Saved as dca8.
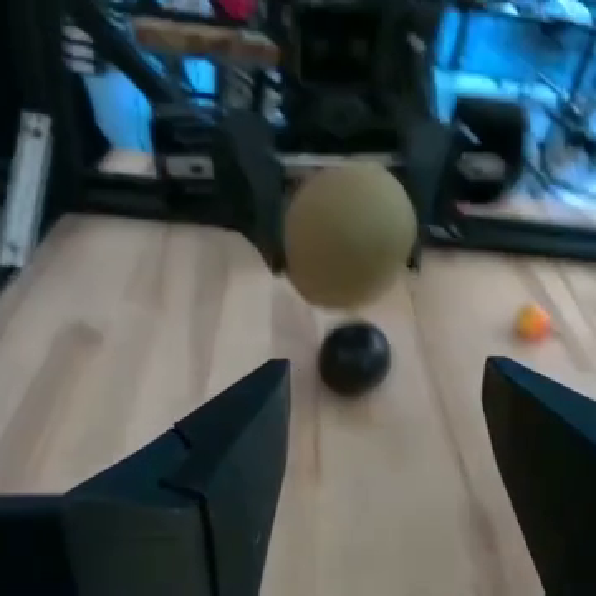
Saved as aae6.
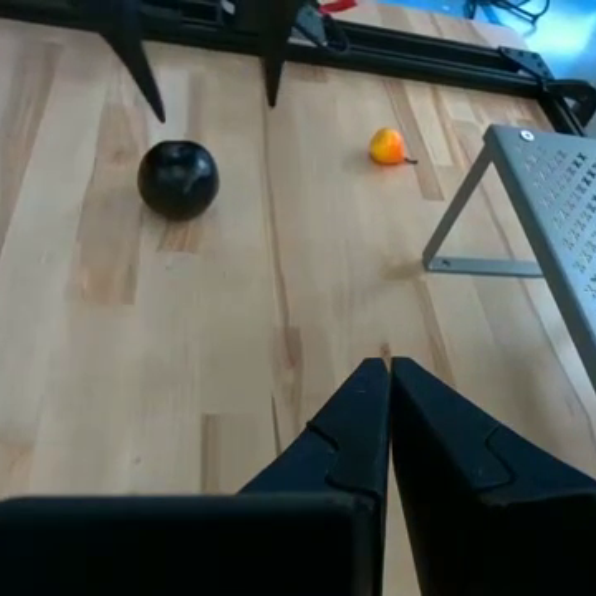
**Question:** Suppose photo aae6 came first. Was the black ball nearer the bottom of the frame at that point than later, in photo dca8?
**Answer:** no

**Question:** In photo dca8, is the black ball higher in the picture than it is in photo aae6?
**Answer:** no

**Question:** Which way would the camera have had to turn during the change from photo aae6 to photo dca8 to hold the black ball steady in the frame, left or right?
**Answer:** right

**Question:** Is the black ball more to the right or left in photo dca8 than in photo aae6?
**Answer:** right

